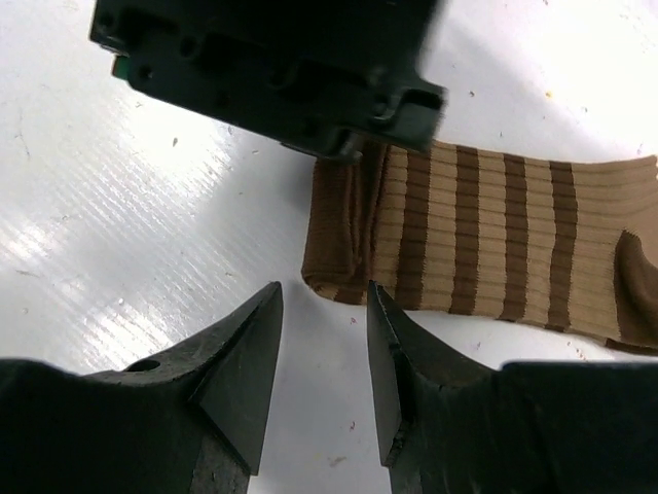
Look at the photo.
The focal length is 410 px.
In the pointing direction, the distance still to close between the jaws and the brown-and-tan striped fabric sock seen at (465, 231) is 4.3 cm.
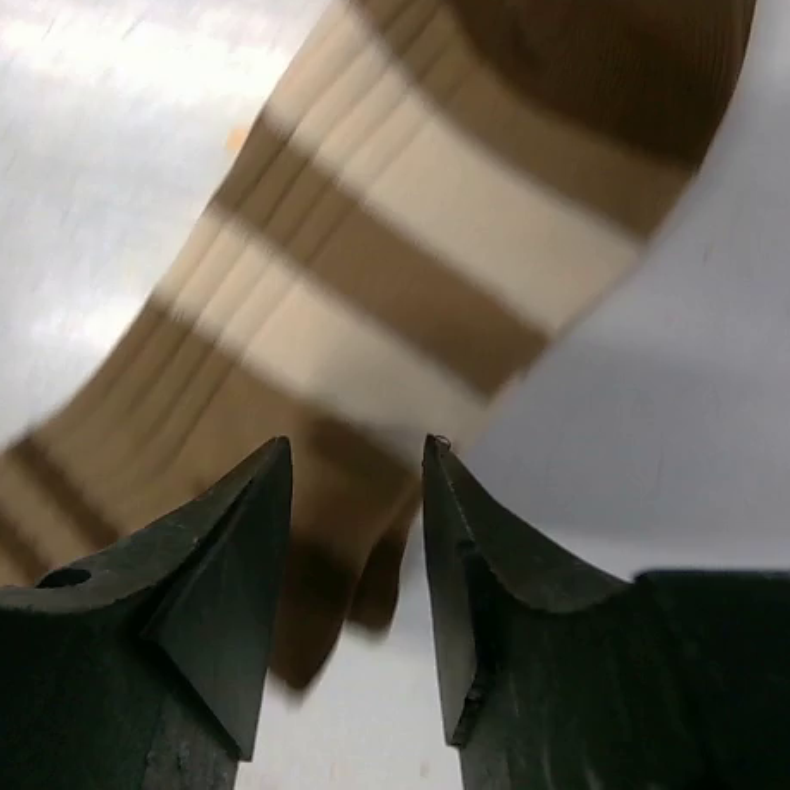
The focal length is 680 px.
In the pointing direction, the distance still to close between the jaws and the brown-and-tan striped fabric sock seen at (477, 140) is 4.3 cm.
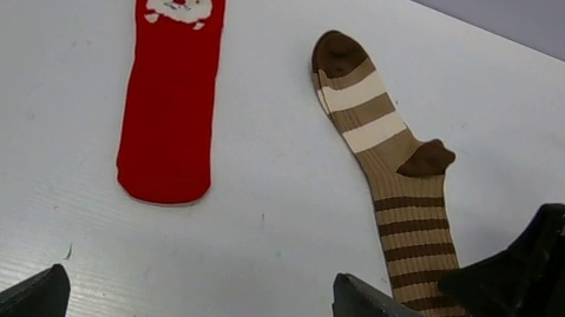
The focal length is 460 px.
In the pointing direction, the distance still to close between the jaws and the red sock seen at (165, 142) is 23.1 cm.
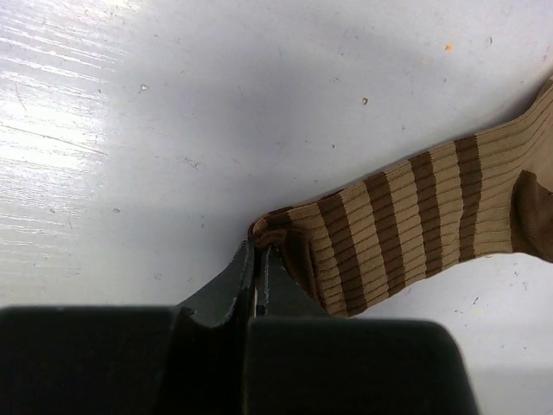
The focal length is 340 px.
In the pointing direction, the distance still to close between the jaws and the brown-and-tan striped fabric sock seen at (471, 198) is 3.6 cm.
